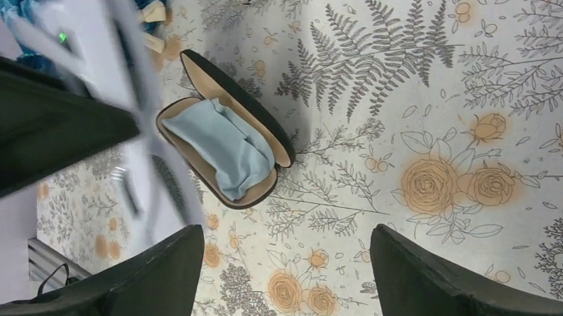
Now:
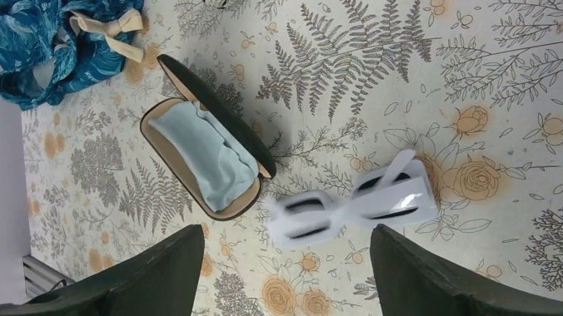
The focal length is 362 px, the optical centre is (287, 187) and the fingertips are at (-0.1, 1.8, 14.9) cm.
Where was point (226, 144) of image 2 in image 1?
[243, 137]
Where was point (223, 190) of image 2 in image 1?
[238, 182]
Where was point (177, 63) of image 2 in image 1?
[200, 55]
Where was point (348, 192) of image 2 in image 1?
[361, 191]
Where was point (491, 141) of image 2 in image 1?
[508, 149]
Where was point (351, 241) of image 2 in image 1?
[361, 240]
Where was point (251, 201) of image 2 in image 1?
[266, 192]
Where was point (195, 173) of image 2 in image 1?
[212, 164]
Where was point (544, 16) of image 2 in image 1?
out of view
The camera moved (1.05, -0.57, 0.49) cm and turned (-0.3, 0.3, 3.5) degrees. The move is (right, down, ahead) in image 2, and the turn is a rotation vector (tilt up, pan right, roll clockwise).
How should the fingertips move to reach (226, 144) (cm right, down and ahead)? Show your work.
In image 1: (243, 137)
Lens distortion: small
Corrected for the turn = (243, 137) rotated by (0.3, -0.3, -3.5) degrees = (238, 138)
Disparity in x = 238 − 226 = 12 px
Pixels from centre = 238 − 287 = -49 px
Depth = (focal length × move right − pixels from centre × move ahead) ÷ disparity = (362 × 1.05 − (-49) × 0.49) ÷ 12 = (380.1 − (-24.01)) ÷ 12 = 404.11 ÷ 12 = 33.7 cm
Right of the camera = (x − centre x) × depth ÷ focal length = (226 − 287) × 33.7 ÷ 362 = -5.7 cm
Down from the camera = (y − centre y) × depth ÷ focal length = (144 − 187) × 33.7 ÷ 362 = -4.0 cm
From the fingertips = (right, down, depth) − fingertips = (-5.7, -4.0, 33.7) − (-0.1, 1.8, 14.9) = (-5.6, -5.8, 18.8) cm
Between the fingers? no
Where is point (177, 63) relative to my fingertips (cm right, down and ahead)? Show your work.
In image 1: (200, 55)
Lens distortion: small
Corrected for the turn = (200, 55) rotated by (0.3, -0.3, -3.5) degrees = (190, 58)
Disparity in x = 190 − 177 = 13 px
Pixels from centre = 190 − 287 = -97 px
Depth = (focal length × move right − pixels from centre × move ahead) ÷ disparity = (362 × 1.05 − (-97) × 0.49) ÷ 13 = (380.1 − (-47.53)) ÷ 13 = 427.63 ÷ 13 = 32.9 cm
Right of the camera = (x − centre x) × depth ÷ focal length = (177 − 287) × 32.9 ÷ 362 = -10.0 cm
Down from the camera = (y − centre y) × depth ÷ focal length = (63 − 187) × 32.9 ÷ 362 = -11.3 cm
From the fingertips = (right, down, depth) − fingertips = (-10.0, -11.3, 32.9) − (-0.1, 1.8, 14.9) = (-9.9, -13.1, 18.0) cm
Between the fingers? no
